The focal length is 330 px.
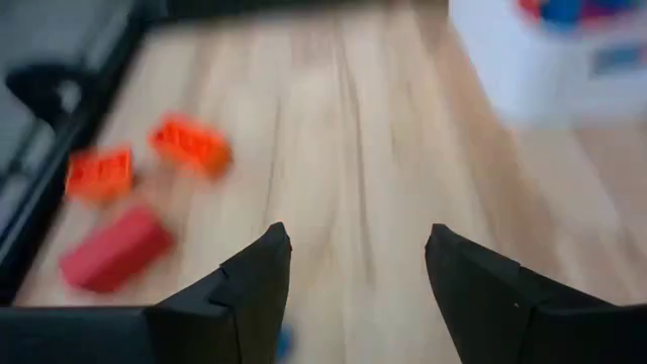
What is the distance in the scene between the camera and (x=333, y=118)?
27.7 cm

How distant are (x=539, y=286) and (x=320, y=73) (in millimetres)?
282

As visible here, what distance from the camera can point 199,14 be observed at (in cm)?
38.4

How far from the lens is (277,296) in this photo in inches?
3.43

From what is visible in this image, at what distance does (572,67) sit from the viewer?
7.69 inches

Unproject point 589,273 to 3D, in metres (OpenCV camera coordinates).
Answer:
(0.151, 0.051, 0.186)

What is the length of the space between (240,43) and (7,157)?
244 millimetres

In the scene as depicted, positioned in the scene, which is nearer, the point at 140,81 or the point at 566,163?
the point at 566,163

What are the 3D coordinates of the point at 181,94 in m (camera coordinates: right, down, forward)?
(-0.143, -0.089, 0.320)

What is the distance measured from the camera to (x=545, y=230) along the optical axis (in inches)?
7.98

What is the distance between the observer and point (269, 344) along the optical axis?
81mm

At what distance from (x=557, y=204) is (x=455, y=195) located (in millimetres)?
63

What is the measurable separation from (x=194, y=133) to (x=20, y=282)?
0.518ft

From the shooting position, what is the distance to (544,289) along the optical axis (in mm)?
63

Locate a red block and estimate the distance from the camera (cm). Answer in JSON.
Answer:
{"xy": [115, 248], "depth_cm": 20.0}

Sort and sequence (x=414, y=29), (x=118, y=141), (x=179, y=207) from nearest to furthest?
(x=179, y=207)
(x=118, y=141)
(x=414, y=29)

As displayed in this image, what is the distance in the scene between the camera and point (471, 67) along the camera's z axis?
0.954 feet

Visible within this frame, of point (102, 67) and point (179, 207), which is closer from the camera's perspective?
point (179, 207)
